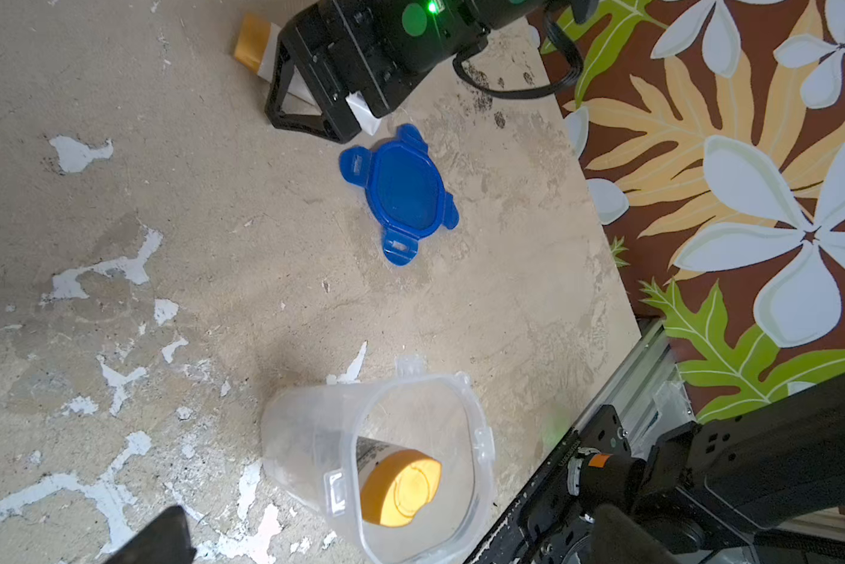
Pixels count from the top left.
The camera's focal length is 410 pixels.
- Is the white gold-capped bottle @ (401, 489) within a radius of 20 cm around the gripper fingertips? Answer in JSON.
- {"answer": true}
